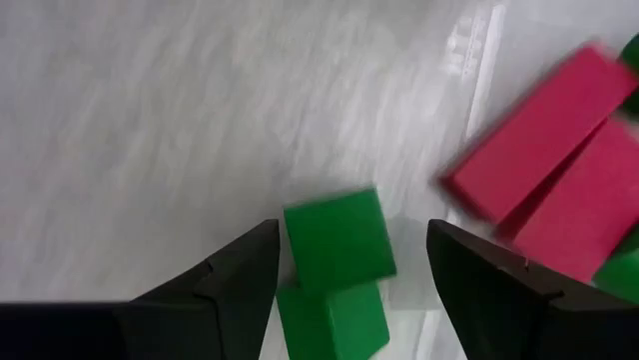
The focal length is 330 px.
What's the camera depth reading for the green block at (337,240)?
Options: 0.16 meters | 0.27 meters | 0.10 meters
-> 0.10 meters
